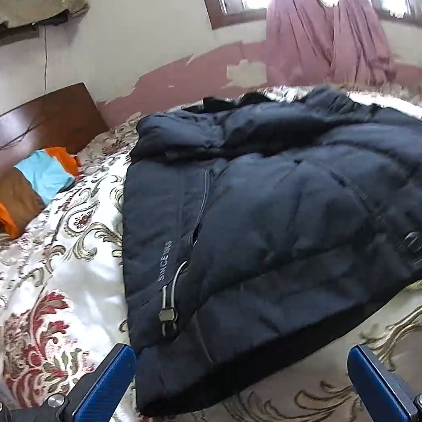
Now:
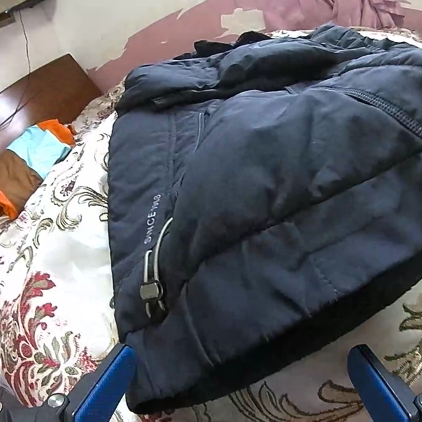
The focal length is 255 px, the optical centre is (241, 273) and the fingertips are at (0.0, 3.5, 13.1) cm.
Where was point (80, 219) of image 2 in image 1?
[95, 252]
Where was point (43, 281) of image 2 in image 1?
[57, 301]
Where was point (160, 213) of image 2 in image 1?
[172, 257]
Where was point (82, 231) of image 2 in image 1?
[97, 263]
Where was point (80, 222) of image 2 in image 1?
[95, 254]
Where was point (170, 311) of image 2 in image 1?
[182, 331]
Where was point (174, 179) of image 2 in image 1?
[184, 229]
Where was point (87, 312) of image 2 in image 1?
[97, 334]
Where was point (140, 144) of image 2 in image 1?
[153, 193]
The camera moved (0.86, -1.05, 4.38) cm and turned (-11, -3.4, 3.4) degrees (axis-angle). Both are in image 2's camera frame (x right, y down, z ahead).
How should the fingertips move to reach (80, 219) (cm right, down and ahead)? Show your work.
Match in image 1: (95, 252)
Lens distortion: too large to triangulate
Depth by eye ≈ 23.3 cm
Right of the camera ≈ -17.5 cm
Down from the camera ≈ -5.9 cm
Offset = (right, down, depth) - fingertips = (-17.5, -5.9, 23.3) - (0.0, 3.5, 13.1) = (-17.5, -9.4, 10.2) cm
Between the fingers? no
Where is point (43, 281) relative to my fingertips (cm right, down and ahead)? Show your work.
Match in image 1: (57, 301)
Lens distortion: too large to triangulate
Depth by eye ≈ 20.1 cm
Right of the camera ≈ -20.1 cm
Down from the camera ≈ 0.8 cm
Offset = (right, down, depth) - fingertips = (-20.1, 0.8, 20.1) - (0.0, 3.5, 13.1) = (-20.1, -2.7, 7.0) cm
Between the fingers? no
